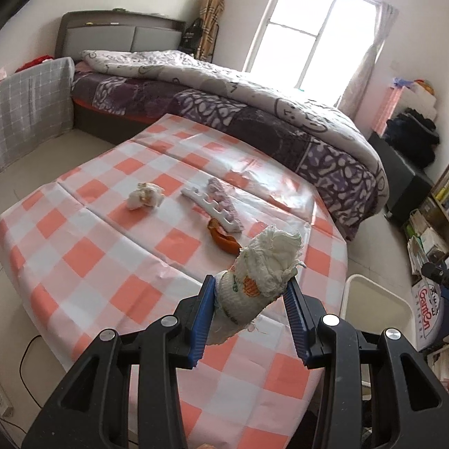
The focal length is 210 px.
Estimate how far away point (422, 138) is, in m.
1.252
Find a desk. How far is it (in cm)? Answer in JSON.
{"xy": [92, 249], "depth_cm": 25.9}
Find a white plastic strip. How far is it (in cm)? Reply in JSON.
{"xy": [212, 209], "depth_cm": 36.7}
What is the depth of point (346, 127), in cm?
72.5
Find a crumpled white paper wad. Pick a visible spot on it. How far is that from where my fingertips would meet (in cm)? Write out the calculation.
Where the fingertips would meet: pixel (249, 284), depth: about 13.1 cm
Crumpled white paper wad: pixel (267, 273), depth: about 11.2 cm
Forward = object depth - fingertip depth = 11.2 - 13.1 = -1.9 cm
Right of the fingertips: about 1.0 cm
Down from the fingertips: about -1.1 cm
Total distance = sqrt(forward^2 + right^2 + down^2) = sqrt((-1.9)^2 + 1.0^2 + (-1.1)^2) = 2.4 cm
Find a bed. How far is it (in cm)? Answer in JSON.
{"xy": [254, 104], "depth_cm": 68.2}
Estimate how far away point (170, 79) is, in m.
0.723
